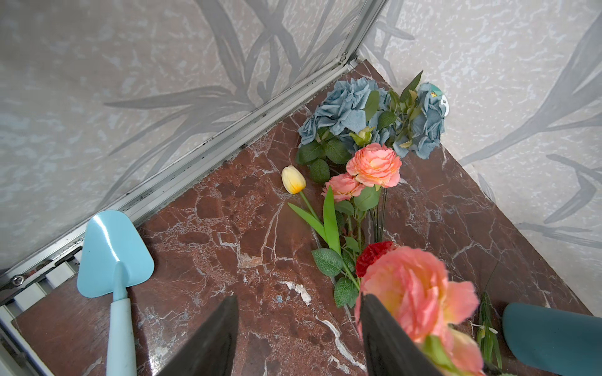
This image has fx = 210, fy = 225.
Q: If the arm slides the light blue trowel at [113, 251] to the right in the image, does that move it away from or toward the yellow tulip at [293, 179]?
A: toward
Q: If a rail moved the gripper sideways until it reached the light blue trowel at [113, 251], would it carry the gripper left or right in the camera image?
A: left
